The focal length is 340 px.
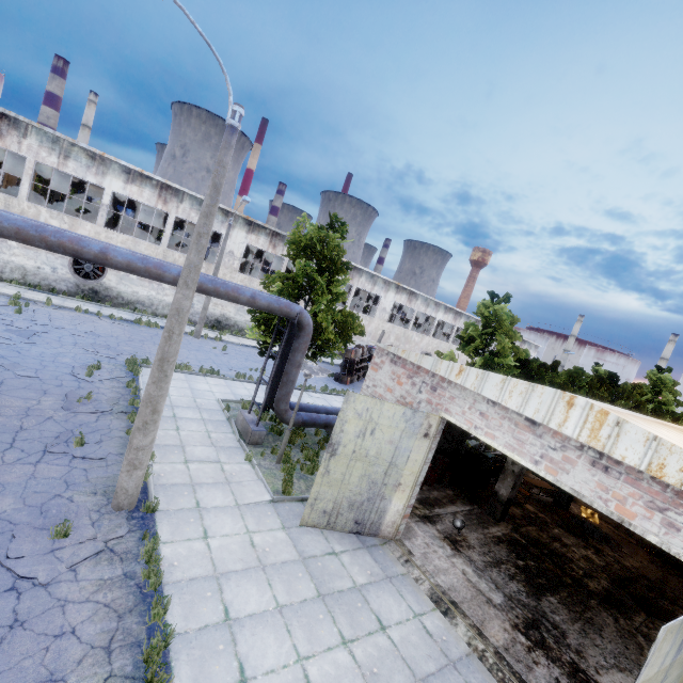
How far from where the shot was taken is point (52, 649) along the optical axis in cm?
488

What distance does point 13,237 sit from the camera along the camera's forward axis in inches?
310

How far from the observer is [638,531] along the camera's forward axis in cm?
575

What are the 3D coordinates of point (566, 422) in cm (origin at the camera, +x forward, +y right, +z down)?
(673, 443, 159)

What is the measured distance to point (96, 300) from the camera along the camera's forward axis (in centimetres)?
2497

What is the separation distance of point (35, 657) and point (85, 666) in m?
0.66

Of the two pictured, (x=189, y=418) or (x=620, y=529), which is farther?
(x=620, y=529)

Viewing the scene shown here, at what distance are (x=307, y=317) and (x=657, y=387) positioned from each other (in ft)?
172

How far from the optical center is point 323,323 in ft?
47.6

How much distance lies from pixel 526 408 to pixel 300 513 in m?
6.60

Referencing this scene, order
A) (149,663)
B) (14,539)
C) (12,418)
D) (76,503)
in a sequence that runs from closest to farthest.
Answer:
(149,663), (14,539), (76,503), (12,418)

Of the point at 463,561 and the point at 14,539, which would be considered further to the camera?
the point at 463,561

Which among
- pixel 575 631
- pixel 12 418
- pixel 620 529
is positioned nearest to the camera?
pixel 575 631

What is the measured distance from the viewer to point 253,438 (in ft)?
40.8

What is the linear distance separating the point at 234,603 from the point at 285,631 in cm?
108

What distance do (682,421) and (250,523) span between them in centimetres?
8336

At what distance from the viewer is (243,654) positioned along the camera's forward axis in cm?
565

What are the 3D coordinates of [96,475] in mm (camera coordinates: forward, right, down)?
(8438, -6051, 3309)

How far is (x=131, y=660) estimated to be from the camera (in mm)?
5070

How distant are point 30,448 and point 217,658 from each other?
700 cm

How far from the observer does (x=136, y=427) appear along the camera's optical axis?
739 centimetres

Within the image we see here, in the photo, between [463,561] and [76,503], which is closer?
[76,503]

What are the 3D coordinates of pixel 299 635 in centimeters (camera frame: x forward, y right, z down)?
(628, -77, 540)
